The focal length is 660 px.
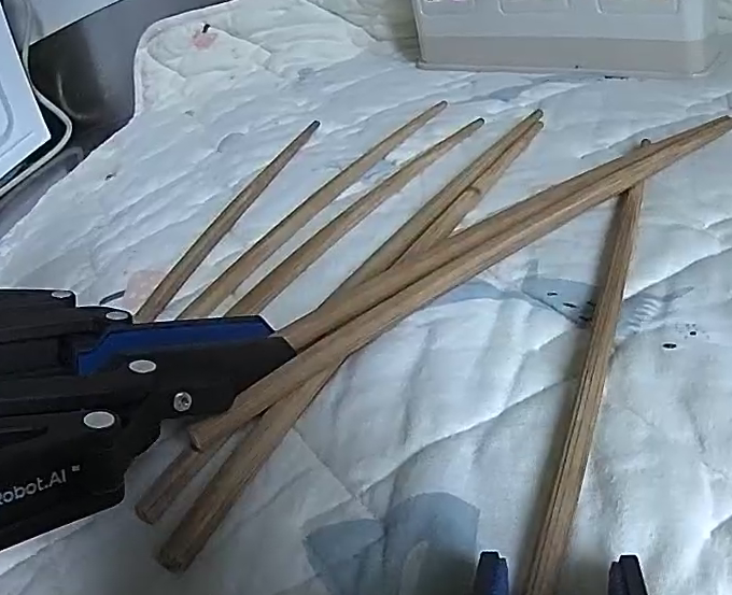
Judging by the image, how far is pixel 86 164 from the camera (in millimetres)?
512

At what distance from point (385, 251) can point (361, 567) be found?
12.5 cm

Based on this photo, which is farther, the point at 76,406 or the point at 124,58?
the point at 124,58

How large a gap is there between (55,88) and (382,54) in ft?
1.381

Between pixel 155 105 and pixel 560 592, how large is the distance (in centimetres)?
57.6

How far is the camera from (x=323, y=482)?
0.160m

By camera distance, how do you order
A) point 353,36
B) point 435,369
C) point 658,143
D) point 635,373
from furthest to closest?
point 353,36
point 658,143
point 435,369
point 635,373

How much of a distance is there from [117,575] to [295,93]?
14.63 inches

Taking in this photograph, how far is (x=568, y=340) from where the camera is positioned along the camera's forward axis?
17.4cm

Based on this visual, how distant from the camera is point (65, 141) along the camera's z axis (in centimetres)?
65.4

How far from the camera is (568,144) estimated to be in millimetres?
277

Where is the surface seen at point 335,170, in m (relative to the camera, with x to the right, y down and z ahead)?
(-0.016, -0.061, 0.316)

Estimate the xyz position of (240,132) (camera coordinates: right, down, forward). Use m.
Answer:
(-0.085, -0.107, 0.420)

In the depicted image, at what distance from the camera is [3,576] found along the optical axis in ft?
0.556

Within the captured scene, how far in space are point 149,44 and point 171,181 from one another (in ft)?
0.901

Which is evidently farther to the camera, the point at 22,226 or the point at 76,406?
the point at 22,226

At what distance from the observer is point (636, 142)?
0.265 meters

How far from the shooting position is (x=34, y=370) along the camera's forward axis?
0.572 feet

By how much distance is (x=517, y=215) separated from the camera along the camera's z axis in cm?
23.2

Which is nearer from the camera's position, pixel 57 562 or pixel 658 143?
pixel 57 562

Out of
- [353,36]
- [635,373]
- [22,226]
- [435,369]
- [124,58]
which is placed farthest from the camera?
[124,58]

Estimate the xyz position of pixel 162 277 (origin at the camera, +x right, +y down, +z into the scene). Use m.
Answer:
(-0.089, -0.011, 0.280)

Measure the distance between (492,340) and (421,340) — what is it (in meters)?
0.021
